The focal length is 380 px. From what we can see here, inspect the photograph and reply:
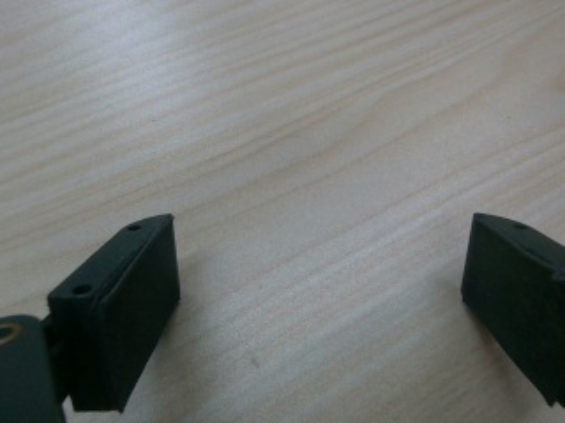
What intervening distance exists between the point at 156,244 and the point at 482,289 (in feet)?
0.230

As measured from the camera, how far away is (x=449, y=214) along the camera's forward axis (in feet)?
0.378

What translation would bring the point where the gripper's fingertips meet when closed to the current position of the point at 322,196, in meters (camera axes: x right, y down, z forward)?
(0.000, -0.012, 0.006)

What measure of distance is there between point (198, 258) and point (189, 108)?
58mm

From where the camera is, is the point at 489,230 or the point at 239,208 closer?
the point at 489,230

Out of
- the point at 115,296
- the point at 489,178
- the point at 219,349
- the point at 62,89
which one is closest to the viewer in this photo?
the point at 115,296

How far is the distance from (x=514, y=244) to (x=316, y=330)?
0.052 metres

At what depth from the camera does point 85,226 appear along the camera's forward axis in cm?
11.5

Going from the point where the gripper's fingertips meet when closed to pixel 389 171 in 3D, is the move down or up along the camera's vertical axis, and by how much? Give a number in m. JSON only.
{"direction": "up", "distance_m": 0.020}

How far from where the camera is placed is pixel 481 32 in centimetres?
15.6

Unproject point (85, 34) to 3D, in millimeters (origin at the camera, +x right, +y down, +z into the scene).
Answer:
(-80, -72, 156)

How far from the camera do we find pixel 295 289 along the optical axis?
0.344 ft

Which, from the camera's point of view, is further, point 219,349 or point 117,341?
point 219,349

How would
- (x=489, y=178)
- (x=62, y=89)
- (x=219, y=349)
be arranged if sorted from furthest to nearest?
(x=62, y=89), (x=489, y=178), (x=219, y=349)

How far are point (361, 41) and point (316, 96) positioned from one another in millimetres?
36

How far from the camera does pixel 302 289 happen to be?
105 millimetres

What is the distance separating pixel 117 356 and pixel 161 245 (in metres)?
0.024

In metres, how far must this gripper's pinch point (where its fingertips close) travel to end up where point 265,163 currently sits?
0.032

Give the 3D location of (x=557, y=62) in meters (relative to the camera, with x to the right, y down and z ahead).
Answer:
(0.108, -0.059, 0.147)

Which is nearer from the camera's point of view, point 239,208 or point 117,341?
point 117,341

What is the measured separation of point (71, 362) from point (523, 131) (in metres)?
0.146

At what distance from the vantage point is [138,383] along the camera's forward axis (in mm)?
95

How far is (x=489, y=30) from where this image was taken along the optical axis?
15.6 cm

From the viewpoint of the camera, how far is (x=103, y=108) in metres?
0.137

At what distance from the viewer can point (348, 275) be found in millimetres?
106

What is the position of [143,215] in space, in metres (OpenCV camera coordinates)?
(-0.042, 0.001, 0.117)

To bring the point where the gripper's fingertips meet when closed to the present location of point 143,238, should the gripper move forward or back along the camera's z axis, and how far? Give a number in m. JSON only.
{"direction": "back", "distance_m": 0.035}
